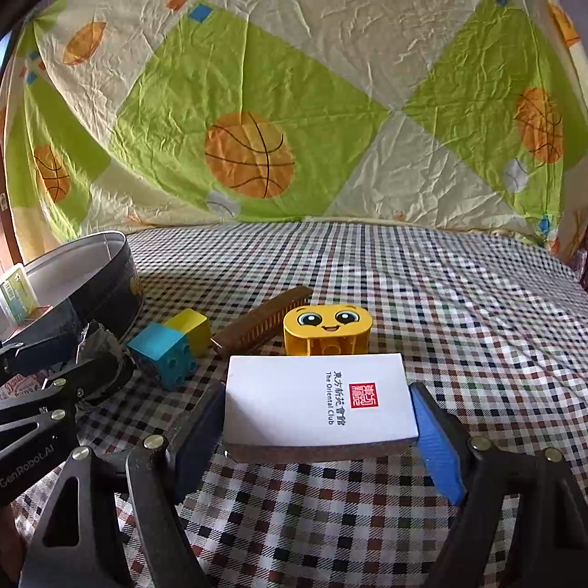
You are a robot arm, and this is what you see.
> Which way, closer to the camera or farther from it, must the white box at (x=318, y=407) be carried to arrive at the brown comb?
farther
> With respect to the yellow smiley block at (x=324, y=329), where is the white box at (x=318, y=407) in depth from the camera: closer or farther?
closer
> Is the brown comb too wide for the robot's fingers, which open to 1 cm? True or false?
true
